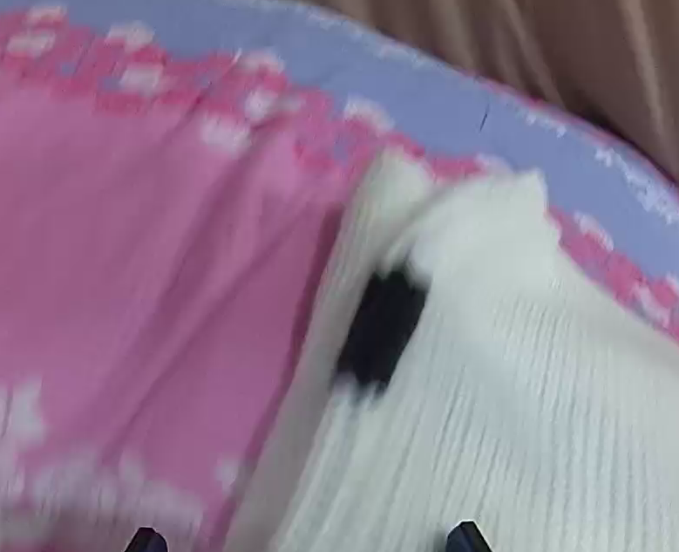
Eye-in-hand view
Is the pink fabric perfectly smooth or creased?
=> Creased
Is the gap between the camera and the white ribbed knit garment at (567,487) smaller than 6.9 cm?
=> no
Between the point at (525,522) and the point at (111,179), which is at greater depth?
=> The point at (111,179) is the more distant one.
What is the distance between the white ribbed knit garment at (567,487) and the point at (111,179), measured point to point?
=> Close to 23 cm.
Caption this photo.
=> A white ribbed knit item with a black patch lies on pink fabric with a patterned blue border.
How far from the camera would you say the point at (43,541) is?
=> The camera is 11 cm from the point at (43,541).
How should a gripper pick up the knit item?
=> Pinch a raised fold of the knit gently and lift slowly, taking care not to grab the cloth underneath.
